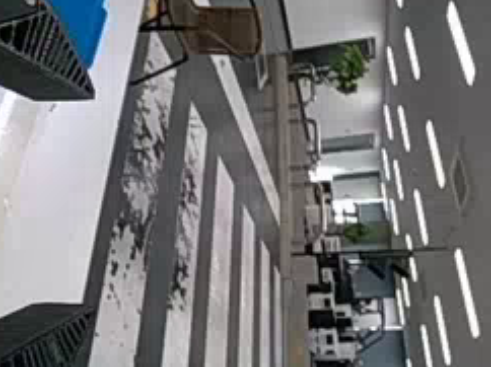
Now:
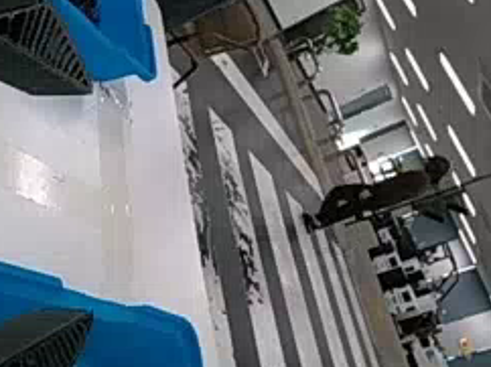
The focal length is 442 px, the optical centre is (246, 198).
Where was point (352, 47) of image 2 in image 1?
[351, 88]
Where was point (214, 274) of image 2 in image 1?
[140, 269]
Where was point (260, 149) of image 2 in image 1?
[231, 157]
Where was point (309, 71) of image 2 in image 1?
[304, 97]
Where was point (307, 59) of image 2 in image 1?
[305, 85]
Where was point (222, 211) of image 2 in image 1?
[170, 208]
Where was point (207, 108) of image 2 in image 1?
[190, 102]
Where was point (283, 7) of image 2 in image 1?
[299, 28]
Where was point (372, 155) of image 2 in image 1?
[339, 194]
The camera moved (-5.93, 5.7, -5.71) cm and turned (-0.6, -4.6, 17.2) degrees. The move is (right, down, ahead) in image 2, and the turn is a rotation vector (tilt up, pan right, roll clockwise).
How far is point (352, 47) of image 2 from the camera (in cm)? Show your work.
Match in image 1: (351, 88)
Lens distortion: small
Without the rotation = (351, 88) rotated by (0.6, 4.6, -17.2) degrees = (350, 49)
Shift in x = 350 − 352 = -2 px, too small to triangulate
Depth ≈ 772.8 cm
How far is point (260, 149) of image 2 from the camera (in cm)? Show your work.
Match in image 1: (231, 157)
Lens distortion: small
Without the rotation = (231, 157) rotated by (0.6, 4.6, -17.2) degrees = (254, 153)
Shift in x = 254 − 260 = -6 px, too small to triangulate
Depth ≈ 455.3 cm
